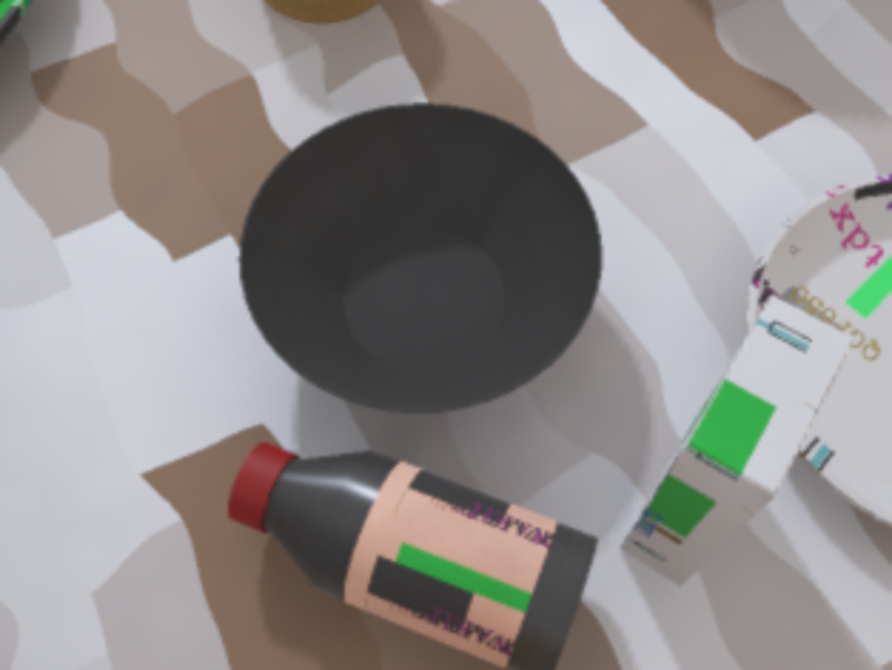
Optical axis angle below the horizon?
63 deg

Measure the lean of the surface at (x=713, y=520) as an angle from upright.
0 deg

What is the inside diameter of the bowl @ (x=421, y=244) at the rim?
5 inches

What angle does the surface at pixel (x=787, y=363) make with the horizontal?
0 deg

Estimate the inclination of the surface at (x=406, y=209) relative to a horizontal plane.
43 deg

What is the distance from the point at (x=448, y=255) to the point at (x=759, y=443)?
7 inches

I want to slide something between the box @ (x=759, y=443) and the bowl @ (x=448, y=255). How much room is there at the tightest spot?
2 inches

